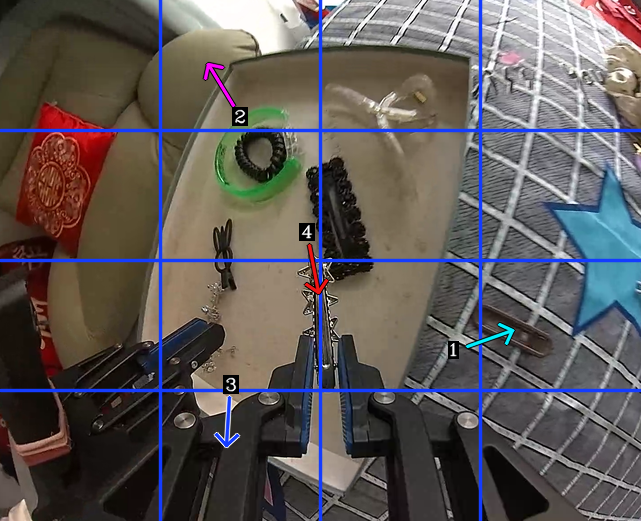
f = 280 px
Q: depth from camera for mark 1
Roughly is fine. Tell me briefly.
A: Mark 1 sits about 133 mm away.
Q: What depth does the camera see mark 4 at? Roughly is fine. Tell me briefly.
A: Approximately 128 mm.
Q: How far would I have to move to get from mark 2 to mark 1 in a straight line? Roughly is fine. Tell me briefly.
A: Roughly 538 mm.
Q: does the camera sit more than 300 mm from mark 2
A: yes
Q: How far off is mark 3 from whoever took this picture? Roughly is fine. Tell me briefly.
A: Depth: 51 mm.
